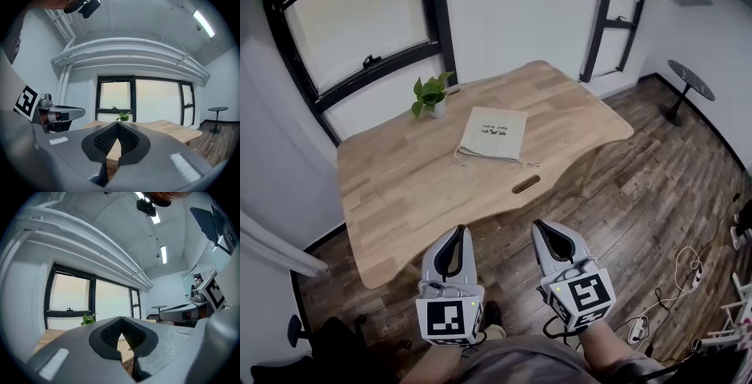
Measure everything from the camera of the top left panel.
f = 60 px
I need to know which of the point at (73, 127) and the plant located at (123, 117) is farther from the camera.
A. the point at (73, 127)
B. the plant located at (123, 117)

A

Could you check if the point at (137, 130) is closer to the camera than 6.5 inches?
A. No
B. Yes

B

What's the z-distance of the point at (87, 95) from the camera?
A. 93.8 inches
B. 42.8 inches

B

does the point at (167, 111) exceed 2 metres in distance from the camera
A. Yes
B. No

B

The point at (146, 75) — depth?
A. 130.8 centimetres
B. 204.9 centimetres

A

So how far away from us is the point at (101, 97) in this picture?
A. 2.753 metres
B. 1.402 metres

B

